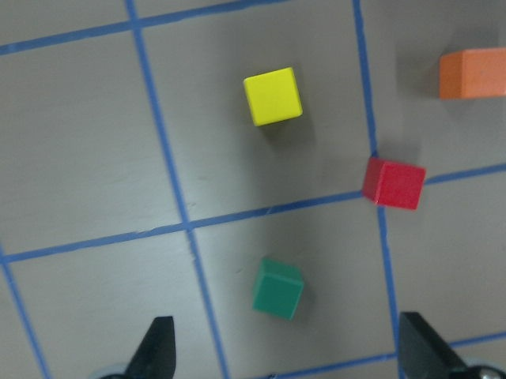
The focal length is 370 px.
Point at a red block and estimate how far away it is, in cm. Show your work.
Position in the image: (392, 183)
Endpoints: (364, 178), (421, 190)
Span in the image = sqrt((421 - 364)^2 + (190 - 178)^2) = 58 px
True span ≈ 6.5 cm
Depth = focal length * true span / span in the image = 370 * 6.5 / 58 = 41.5 cm
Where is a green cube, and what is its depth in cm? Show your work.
Position in the image: (280, 283)
Endpoints: (270, 313), (285, 264)
Span in the image = sqrt((285 - 270)^2 + (313 - 264)^2) = 51 px
True span ≈ 6.5 cm
Depth = focal length * true span / span in the image = 370 * 6.5 / 51 = 47.2 cm
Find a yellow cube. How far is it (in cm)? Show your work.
Position in the image: (271, 91)
Endpoints: (267, 72), (279, 121)
Span in the image = sqrt((279 - 267)^2 + (121 - 72)^2) = 50 px
True span ≈ 5.1 cm
Depth = focal length * true span / span in the image = 370 * 5.1 / 50 = 37.7 cm
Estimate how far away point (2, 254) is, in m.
0.474
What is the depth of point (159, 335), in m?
0.125
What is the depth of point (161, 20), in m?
0.410
